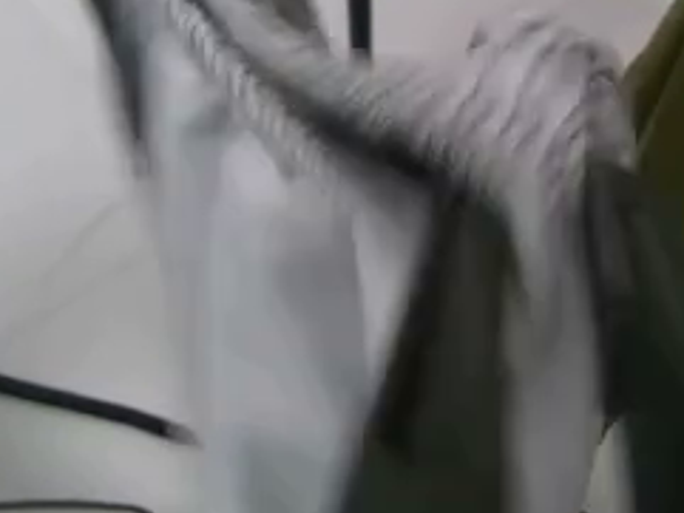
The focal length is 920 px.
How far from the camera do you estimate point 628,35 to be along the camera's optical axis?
1.408 m

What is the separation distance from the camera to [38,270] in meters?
1.260

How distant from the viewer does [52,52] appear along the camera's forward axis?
1472 millimetres

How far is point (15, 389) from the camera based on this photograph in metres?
1.170

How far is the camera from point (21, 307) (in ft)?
4.039

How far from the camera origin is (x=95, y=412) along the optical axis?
1.146 meters

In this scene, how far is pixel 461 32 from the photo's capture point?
1435 millimetres

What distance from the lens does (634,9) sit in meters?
1.446

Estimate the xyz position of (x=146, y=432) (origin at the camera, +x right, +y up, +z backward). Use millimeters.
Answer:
(-224, -205, -1132)

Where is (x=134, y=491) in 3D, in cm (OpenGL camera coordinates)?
(-22.8, -26.4, -109.2)

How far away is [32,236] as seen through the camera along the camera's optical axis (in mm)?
1289
